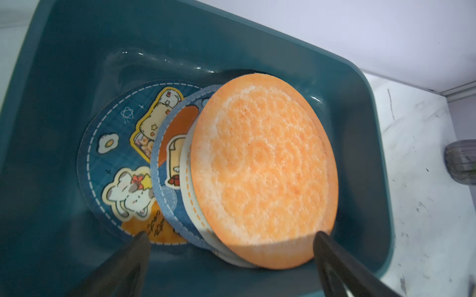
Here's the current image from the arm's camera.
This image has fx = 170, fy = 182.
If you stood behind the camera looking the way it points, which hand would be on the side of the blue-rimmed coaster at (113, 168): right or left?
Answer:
left
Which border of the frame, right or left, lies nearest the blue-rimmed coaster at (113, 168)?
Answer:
left
